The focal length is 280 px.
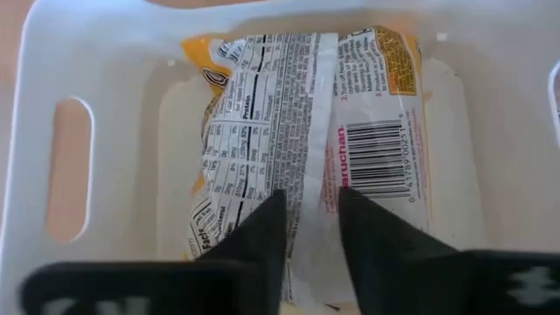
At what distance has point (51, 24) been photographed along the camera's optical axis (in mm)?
118

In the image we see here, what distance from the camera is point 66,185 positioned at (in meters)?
0.172

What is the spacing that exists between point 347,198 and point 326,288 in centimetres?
3.8

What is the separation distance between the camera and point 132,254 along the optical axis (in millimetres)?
158

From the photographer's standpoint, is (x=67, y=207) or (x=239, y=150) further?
(x=67, y=207)

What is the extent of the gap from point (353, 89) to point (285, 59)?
0.031 meters

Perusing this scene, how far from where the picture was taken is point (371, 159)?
0.360ft

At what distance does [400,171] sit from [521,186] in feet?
0.299

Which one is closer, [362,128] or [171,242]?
[362,128]

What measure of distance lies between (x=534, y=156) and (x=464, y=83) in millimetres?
51

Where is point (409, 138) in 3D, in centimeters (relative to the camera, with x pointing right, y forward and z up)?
(5.0, 11.0, 0.7)

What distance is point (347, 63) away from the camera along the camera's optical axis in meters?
0.116

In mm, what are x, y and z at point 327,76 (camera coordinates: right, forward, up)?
(19, 114, 33)

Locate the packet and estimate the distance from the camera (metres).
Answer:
(263, 115), 0.116 metres

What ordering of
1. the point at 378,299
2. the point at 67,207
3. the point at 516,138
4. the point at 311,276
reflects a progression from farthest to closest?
the point at 67,207, the point at 516,138, the point at 311,276, the point at 378,299

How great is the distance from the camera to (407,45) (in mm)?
118

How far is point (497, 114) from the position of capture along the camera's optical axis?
15.0cm

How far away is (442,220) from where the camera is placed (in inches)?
5.92
